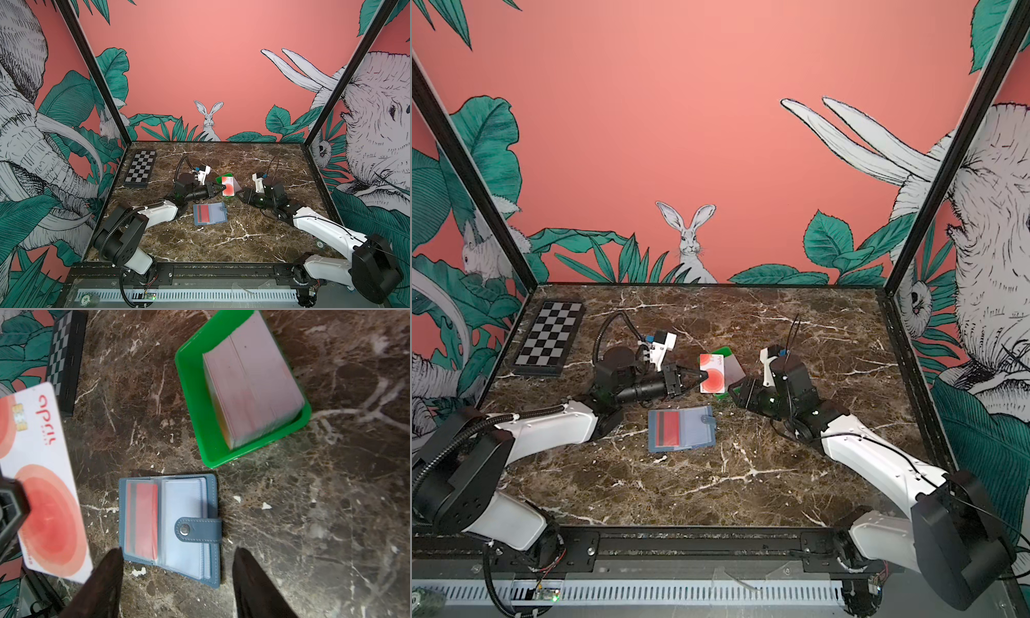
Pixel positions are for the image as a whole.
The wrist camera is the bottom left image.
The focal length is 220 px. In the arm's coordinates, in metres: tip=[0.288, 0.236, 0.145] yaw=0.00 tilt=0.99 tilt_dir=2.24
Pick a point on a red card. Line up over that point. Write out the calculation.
Red card: pixel (145, 520)
Going straight down, the gripper lands at: (282, 528)
Gap right in the picture ≈ -0.163 m
Gap up in the picture ≈ -0.005 m, after correcting for the viewing angle (in raw pixels, the point is above the landing spot)
Picture right, in the arm's axes = (cos(yaw), sin(yaw)) = (cos(0.00), sin(0.00)) = (1.000, 0.000)
Picture up, in the arm's axes = (-sin(yaw), cos(yaw)) = (0.000, 1.000)
Move = gap right × picture right + gap up × picture up = -0.163 × (1.000, 0.000) + (-0.005) × (0.000, 1.000) = (-0.163, -0.005) m
Target = tip + move = (0.288, 0.236) + (-0.163, -0.005) = (0.125, 0.231) m
Distance to move = √((-0.163)² + (-0.005)²) = 0.163 m
Lined up before the move (within 0.02 m)? 0.163 ≥ 0.02, so no
